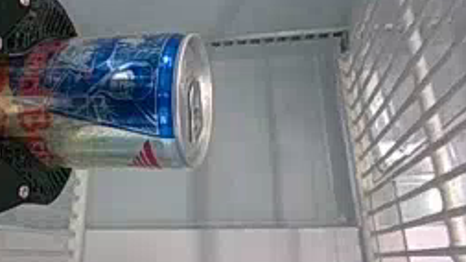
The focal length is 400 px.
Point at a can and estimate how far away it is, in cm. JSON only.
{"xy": [102, 100], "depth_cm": 14.2}
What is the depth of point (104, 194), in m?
0.427
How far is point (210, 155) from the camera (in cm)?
42.7
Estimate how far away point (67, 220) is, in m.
0.395
